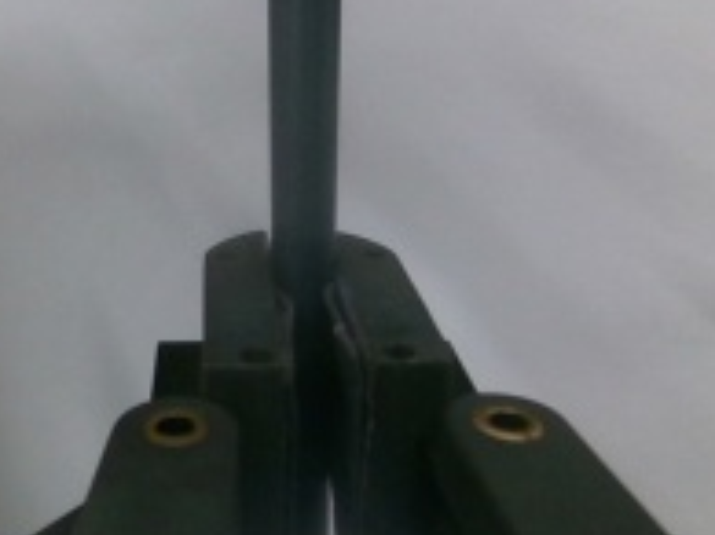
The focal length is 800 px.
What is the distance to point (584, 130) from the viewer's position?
29.5 centimetres

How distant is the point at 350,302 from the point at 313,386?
11 mm

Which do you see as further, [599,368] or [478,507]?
[599,368]

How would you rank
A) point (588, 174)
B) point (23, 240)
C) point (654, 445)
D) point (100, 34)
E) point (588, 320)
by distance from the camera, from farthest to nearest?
point (100, 34) → point (588, 174) → point (23, 240) → point (588, 320) → point (654, 445)

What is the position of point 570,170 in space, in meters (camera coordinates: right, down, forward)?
(0.068, -0.032, 0.278)

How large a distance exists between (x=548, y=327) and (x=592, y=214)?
5.2 centimetres

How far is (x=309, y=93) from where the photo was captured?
0.266 feet

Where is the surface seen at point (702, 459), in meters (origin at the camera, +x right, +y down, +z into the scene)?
(0.077, 0.044, 0.198)

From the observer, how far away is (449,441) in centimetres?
7.0

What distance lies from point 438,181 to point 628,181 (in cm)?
6.0

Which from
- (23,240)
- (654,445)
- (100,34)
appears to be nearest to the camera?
(654,445)

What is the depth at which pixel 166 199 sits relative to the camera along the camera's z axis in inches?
10.65

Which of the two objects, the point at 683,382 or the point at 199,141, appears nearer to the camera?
the point at 683,382

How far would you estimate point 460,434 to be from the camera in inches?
2.76

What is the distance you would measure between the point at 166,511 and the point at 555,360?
173mm

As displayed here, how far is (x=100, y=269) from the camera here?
0.806ft

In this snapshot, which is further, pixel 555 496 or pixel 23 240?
pixel 23 240

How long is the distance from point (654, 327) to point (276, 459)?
17.4 centimetres

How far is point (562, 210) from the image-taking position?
0.864ft

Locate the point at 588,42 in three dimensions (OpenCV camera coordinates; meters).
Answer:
(0.092, -0.092, 0.341)

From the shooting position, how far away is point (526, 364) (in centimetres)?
21.8

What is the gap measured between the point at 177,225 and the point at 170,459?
0.669ft

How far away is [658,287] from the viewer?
0.24m
